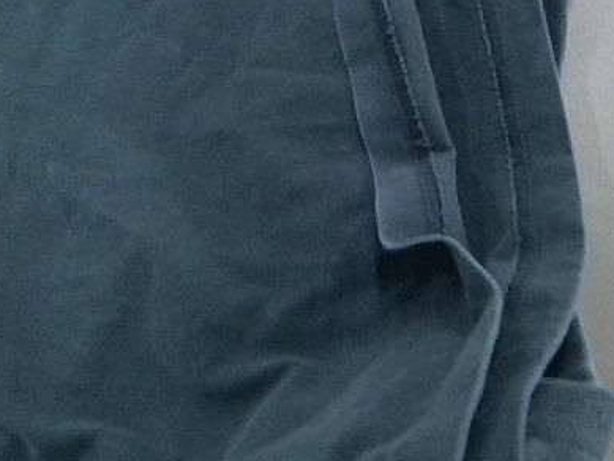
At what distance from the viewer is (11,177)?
312 millimetres

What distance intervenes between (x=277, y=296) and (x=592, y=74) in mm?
141

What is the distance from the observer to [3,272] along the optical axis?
300mm

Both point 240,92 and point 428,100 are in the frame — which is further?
point 240,92

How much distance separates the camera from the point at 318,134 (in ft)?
0.919

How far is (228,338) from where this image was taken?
271mm

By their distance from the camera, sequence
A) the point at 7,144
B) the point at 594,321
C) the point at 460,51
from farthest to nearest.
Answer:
the point at 7,144 → the point at 460,51 → the point at 594,321

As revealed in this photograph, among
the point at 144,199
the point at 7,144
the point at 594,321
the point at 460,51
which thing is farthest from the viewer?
the point at 7,144

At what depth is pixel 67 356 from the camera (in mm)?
283

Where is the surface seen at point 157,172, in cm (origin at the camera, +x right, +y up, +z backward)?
(-5.9, 2.3, -29.5)

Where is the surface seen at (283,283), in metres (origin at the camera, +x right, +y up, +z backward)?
(-0.008, -0.019, -0.270)

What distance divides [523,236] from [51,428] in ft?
0.598

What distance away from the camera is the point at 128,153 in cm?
30.0

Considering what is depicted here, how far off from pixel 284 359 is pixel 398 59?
11.9cm

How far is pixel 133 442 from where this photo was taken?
0.271 m

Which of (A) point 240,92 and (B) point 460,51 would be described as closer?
(B) point 460,51

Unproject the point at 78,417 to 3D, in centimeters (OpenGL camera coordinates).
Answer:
(-8.2, -6.7, -27.7)

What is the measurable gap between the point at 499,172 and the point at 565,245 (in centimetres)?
3.5

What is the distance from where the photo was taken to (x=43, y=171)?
0.308 m

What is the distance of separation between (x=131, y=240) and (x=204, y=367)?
57 millimetres

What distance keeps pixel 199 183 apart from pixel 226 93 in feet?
0.128

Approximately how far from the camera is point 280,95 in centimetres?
29.0

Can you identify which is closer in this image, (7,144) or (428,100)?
(428,100)
